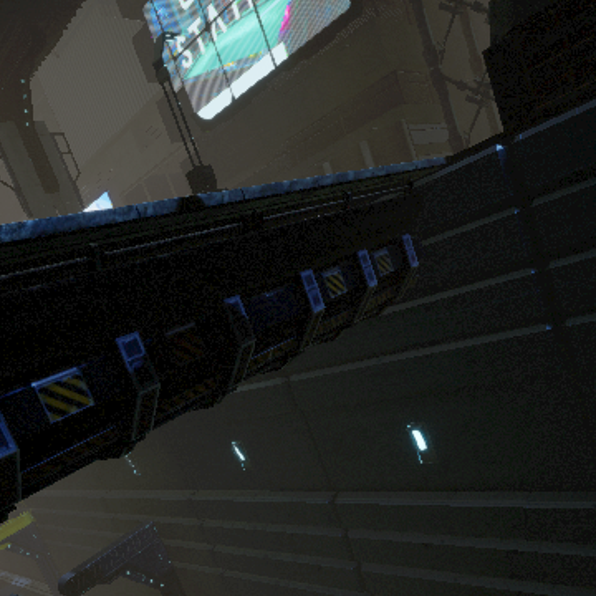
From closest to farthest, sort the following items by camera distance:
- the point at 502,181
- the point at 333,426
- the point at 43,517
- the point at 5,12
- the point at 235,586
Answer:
the point at 502,181
the point at 333,426
the point at 235,586
the point at 5,12
the point at 43,517

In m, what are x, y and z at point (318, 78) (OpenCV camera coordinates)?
(0.77, -8.20, 22.21)

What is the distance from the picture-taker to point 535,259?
8.49 m

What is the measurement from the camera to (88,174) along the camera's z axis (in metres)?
41.8

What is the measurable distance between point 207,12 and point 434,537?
22622mm

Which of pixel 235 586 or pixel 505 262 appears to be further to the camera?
pixel 235 586

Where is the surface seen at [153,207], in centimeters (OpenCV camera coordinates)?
(-121, -71, 457)

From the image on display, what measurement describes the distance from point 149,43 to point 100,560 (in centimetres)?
2315

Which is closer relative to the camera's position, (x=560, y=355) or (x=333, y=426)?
(x=560, y=355)

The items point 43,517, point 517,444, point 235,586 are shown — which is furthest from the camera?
point 43,517

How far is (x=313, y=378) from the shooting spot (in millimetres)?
11611

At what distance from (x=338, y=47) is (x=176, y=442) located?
15.5 metres

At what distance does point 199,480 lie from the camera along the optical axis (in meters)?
15.9

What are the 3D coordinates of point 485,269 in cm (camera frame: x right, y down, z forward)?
(302, -39, 878)

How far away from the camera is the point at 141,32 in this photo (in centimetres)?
2745

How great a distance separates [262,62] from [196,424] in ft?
50.9

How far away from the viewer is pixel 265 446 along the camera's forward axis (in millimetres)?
13512

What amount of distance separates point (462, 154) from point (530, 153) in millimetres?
1235

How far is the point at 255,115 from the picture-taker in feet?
80.3

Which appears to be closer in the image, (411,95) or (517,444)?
(517,444)

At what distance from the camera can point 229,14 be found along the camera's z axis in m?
23.7

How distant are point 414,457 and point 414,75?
56.7 feet

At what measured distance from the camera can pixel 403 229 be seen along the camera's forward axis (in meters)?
9.31
